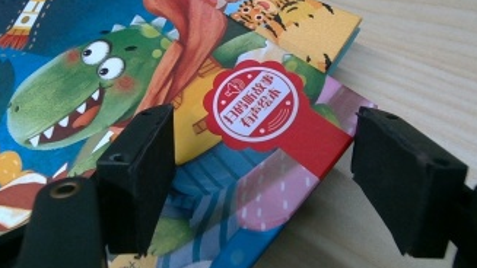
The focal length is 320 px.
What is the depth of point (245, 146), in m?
0.095
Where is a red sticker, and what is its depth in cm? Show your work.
Position in the image: (261, 117)
Edge pixels: (215, 78), (336, 159)
Size in pixels = sqrt((336 - 215)^2 + (159 - 78)^2) = 146 px
True size: about 4.8 cm
Distance = focal length * true size / size in pixels = 320 * 4.8 / 146 = 10.5 cm
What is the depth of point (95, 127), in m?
0.104
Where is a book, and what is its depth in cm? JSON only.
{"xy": [70, 41], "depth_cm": 13.7}
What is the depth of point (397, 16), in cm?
16.9
